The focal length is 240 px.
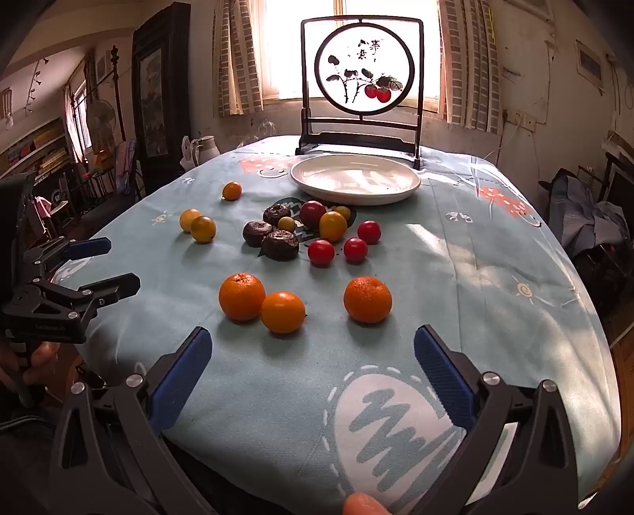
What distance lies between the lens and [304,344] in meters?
0.196

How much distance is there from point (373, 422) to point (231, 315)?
0.151 metres

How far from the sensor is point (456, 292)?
224 mm

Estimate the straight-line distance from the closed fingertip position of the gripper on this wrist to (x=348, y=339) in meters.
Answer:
0.081

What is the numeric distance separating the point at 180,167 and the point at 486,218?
172.3 centimetres

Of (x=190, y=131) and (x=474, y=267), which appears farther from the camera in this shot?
(x=190, y=131)

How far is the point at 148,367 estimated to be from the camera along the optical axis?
161 mm

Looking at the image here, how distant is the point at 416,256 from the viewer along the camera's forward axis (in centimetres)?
28.3

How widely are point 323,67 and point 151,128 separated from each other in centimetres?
155.8

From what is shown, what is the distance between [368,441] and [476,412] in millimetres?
94

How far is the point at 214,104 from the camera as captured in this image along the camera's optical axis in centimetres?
117.9

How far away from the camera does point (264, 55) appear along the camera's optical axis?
1.127m

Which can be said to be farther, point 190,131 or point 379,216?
point 190,131

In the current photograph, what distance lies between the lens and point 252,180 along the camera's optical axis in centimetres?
51.1

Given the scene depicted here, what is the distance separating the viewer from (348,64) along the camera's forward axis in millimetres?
530

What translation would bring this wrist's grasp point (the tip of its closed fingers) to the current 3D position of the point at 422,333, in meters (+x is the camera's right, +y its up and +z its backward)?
(0.049, 0.002, 0.028)

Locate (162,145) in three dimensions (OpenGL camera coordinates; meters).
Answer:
(-1.125, 0.836, -1.416)

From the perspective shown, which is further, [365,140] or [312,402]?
[365,140]

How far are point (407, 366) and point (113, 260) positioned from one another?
0.435 m

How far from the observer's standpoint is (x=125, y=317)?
0.677ft

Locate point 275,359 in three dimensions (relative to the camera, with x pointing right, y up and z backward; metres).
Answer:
(-0.031, -0.081, -0.182)

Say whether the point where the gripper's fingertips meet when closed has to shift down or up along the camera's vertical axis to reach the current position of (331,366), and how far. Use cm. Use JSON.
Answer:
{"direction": "down", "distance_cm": 4.7}

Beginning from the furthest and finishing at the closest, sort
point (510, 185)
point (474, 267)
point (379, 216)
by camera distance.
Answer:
point (510, 185) > point (379, 216) > point (474, 267)

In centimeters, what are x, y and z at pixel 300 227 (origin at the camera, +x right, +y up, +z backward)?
(-2.0, 4.6, -35.8)

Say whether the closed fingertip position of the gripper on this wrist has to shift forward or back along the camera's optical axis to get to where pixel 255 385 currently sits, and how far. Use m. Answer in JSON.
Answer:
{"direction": "forward", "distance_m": 0.030}

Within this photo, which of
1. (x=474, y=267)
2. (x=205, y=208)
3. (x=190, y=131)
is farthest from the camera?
(x=190, y=131)

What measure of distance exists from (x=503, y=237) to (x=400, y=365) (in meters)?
0.293
